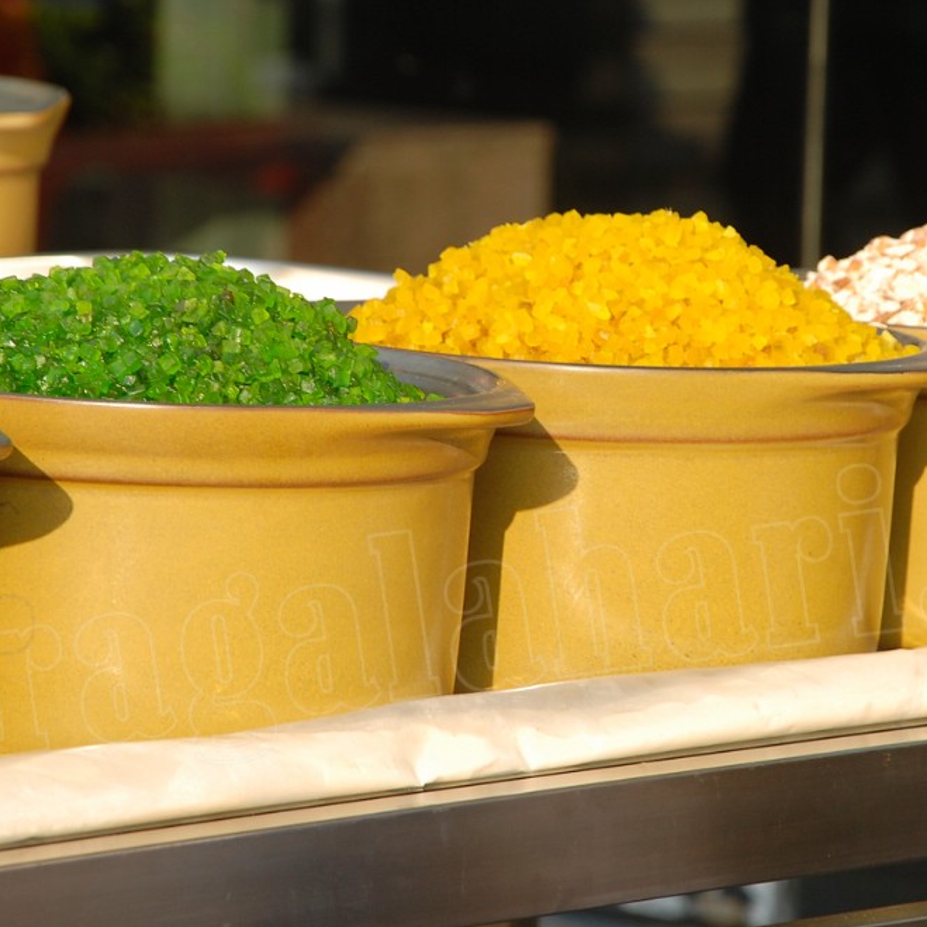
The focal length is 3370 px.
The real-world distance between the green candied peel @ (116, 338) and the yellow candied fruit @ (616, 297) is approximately 0.2 m.
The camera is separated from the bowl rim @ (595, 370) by 1.4 m.
